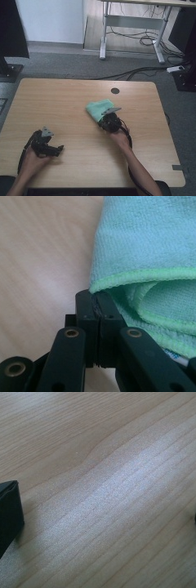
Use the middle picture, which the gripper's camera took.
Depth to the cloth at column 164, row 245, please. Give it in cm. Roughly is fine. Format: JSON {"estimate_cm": 11}
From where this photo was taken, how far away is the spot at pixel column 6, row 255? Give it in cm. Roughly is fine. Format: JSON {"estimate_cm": 14}
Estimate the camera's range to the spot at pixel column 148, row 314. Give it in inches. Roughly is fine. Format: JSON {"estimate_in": 4}
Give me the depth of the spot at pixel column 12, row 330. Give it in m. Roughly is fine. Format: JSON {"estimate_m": 0.11}
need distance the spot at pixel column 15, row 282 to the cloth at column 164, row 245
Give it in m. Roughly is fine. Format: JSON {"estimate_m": 0.11}
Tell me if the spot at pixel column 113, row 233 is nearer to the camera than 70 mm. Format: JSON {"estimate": false}
